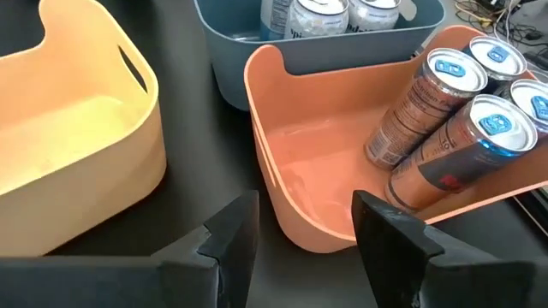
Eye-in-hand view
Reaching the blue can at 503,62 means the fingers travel 0.189m right, 0.046m up and 0.164m forward.
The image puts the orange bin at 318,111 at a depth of 0.339m.
